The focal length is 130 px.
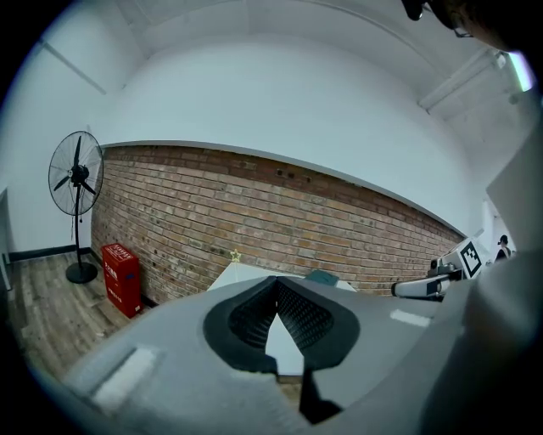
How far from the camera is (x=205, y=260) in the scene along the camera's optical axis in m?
0.78

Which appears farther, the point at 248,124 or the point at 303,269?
the point at 303,269

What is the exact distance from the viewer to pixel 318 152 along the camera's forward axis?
649 millimetres

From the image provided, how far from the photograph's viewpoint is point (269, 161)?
2.600 feet

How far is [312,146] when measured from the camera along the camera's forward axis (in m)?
0.65

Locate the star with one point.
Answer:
(235,256)

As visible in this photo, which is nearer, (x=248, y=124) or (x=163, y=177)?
(x=248, y=124)

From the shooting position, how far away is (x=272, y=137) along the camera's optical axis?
646 millimetres

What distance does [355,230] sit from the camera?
791mm

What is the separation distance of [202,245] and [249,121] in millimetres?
834

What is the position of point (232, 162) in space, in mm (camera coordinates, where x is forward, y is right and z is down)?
(790, -261, -353)

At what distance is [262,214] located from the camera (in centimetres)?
78.9

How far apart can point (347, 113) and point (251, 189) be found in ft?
2.71

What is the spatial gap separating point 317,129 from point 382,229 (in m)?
0.85

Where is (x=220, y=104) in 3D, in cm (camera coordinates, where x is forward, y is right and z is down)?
(64.2, -33.9, -72.3)

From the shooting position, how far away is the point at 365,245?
790 millimetres

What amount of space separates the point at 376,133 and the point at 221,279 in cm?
128.9
